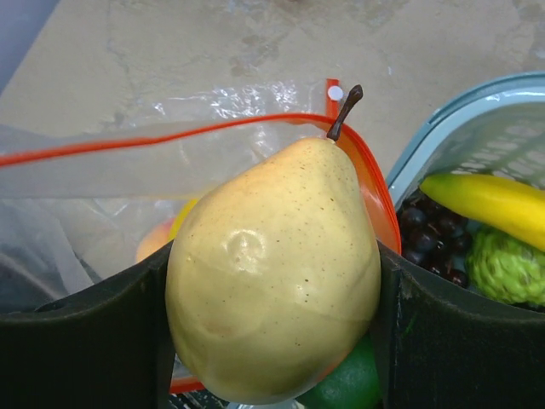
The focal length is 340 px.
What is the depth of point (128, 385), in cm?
8.4
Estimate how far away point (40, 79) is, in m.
0.443
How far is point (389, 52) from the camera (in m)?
0.340
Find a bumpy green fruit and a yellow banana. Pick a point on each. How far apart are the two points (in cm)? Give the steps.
Bumpy green fruit: at (504, 266), depth ≈ 23.8 cm
Yellow banana: at (507, 204), depth ≈ 21.5 cm
Offset in the image plane ≈ 4.6 cm
Depth offset = 23.8 − 21.5 = 2.3 cm
Straight-line distance = √(offset in the image plane² + depth offset²) = √(4.6² + 2.3²) = 5.1 cm
